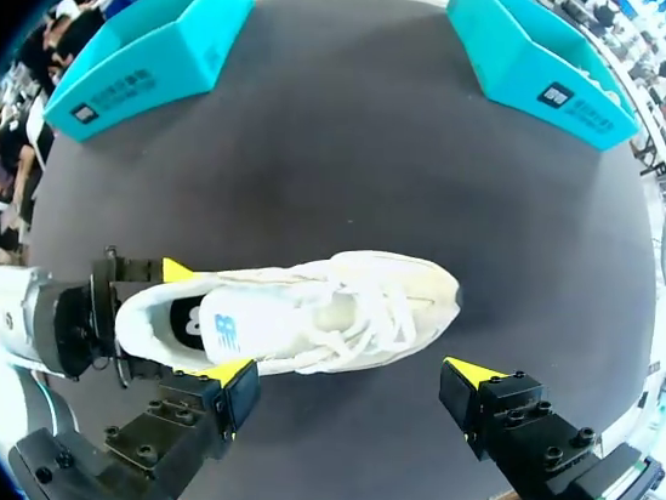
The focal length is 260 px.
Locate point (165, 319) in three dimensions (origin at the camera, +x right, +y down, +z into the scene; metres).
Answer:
(-0.159, 0.061, 0.196)

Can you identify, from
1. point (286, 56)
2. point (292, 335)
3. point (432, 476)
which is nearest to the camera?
point (292, 335)

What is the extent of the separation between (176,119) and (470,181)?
0.411m

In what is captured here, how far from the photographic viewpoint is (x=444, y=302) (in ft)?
0.628

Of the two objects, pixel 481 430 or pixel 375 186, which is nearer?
pixel 481 430

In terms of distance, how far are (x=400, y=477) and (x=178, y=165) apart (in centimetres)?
49.1

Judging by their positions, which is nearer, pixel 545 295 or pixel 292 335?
pixel 292 335

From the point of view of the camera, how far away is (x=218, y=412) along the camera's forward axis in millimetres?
69

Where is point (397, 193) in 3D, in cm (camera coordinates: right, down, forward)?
(6.9, -6.2, 26.8)

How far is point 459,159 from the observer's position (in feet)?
0.903

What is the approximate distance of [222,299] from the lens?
17.6cm

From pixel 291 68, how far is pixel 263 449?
0.500m

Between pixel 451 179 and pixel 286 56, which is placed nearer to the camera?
pixel 451 179

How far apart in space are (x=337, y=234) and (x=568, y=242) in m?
0.342

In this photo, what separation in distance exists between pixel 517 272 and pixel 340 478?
0.340 meters

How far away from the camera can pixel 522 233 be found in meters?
0.261

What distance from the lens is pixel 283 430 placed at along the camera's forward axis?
231 mm

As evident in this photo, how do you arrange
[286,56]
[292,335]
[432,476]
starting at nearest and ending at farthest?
[292,335] → [432,476] → [286,56]

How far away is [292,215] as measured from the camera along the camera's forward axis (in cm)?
26.5

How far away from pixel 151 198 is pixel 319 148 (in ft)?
0.753

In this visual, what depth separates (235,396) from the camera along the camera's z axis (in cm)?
8.3

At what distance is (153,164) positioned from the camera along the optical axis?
27.9 centimetres

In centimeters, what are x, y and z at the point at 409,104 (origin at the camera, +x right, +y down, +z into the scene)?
(9.6, -19.3, 28.7)
